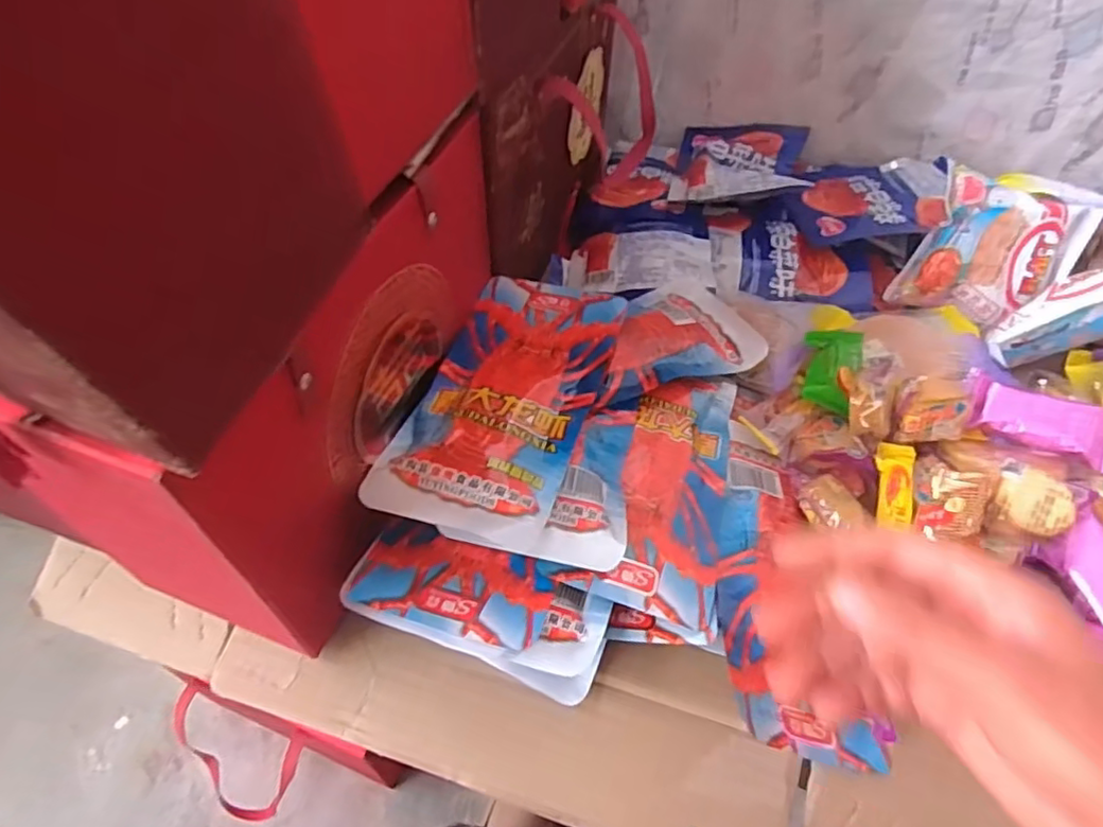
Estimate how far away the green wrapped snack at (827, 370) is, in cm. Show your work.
Edges: (834, 329), (834, 414)
True size: about 5.8 cm
Size in pixels = 414 - 329 = 85 px
Focal length: about 650 px
Distance = focal length * true size / size in pixels = 650 * 5.8 / 85 = 44.4 cm
